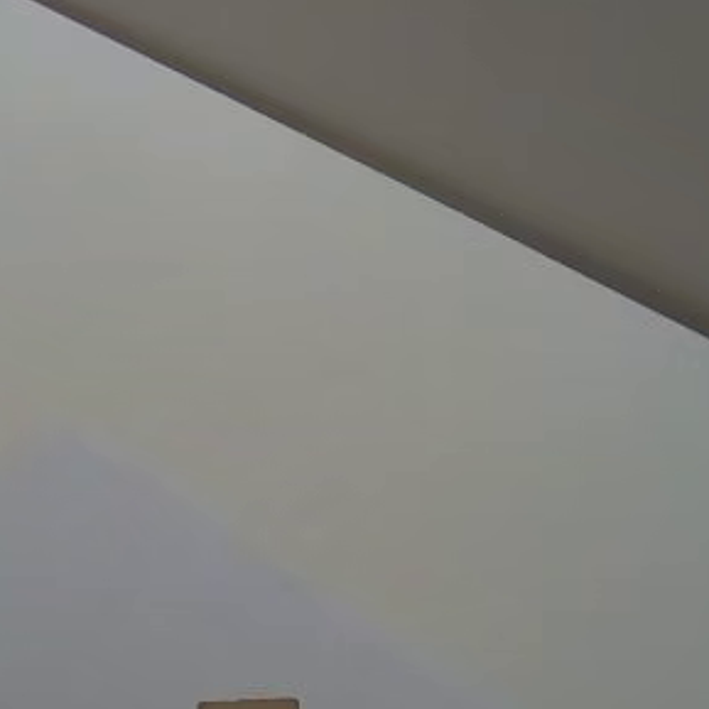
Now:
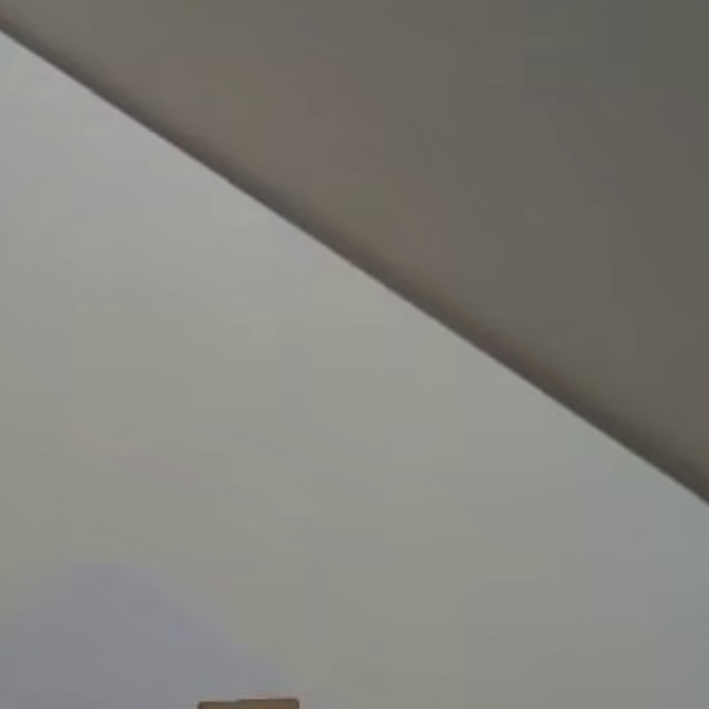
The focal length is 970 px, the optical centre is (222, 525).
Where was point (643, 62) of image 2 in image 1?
out of view
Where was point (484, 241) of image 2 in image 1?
[378, 58]
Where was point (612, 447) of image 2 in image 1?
[533, 258]
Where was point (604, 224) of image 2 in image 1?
[500, 14]
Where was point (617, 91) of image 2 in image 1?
out of view
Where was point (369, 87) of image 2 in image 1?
out of view
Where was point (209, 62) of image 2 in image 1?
out of view
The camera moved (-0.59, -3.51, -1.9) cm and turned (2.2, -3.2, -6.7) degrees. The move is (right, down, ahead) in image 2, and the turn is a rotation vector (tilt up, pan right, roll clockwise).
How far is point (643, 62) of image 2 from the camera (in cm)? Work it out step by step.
Match in image 1: out of view, so can't triangulate
Depth ≈ 27.8 cm
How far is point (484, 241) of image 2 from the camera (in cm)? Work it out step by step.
Match in image 1: (378, 58)
Lens distortion: small
With the camera's turn undone = (378, 58) rotated by (-2.2, 3.2, 6.7) degrees = (482, 122)
Disparity in y = 122 - 241 = -119 px
Pixels from centre = 122 - 525 = -403 px
Depth = (focal length · move down - pixels from centre · move ahead) / disparity = (970 · (-3.51) - (-403) · (-1.9)) / (-119) = (-3404.7 - 765.7) / (-119) = -4170.4 / (-119) = 35.0 cm
